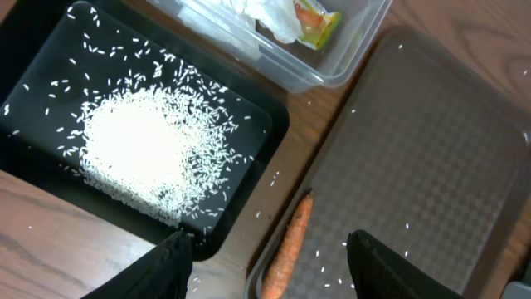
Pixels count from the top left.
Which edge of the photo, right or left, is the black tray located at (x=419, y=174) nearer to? right
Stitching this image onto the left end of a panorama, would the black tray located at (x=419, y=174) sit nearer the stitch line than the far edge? yes
